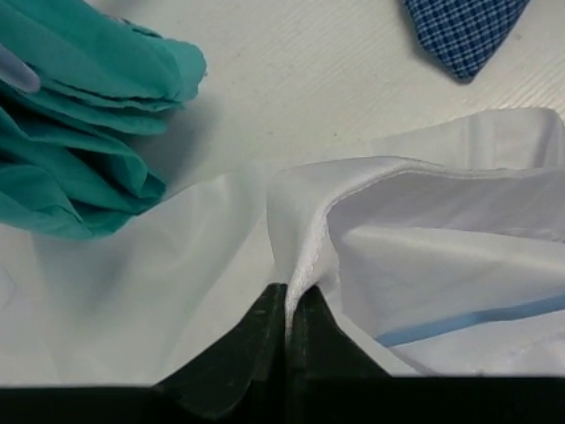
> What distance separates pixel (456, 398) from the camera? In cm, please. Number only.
3.2
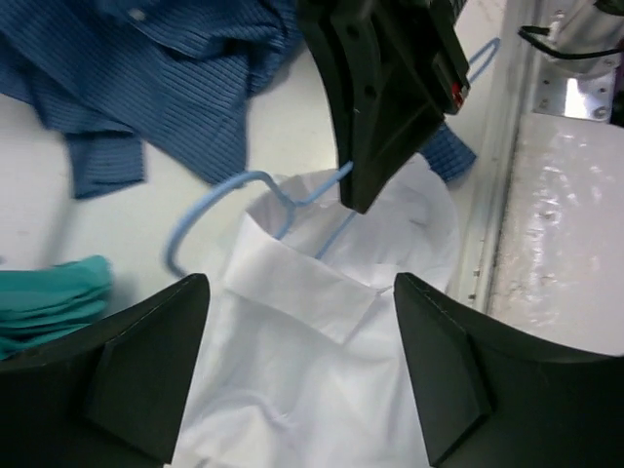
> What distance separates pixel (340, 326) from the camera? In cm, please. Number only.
28.1
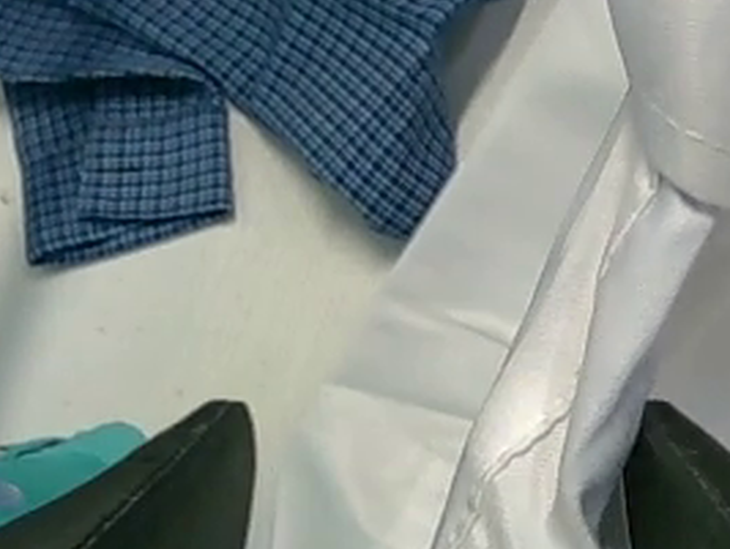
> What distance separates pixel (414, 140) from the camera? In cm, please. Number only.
44.2
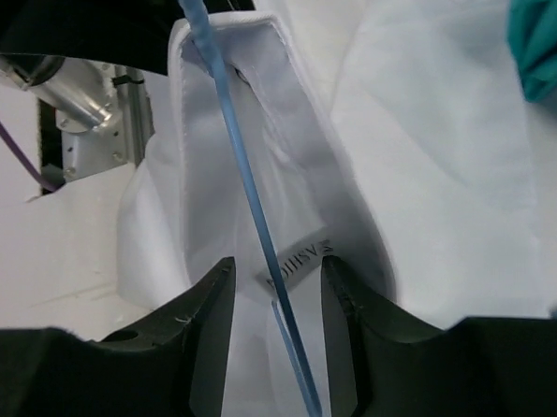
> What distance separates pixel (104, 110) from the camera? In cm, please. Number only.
41.6
